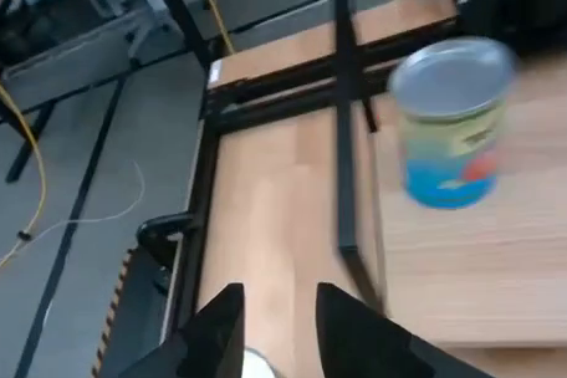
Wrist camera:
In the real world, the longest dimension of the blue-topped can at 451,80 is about 115 millimeters.
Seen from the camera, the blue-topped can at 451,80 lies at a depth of 247 millimeters.
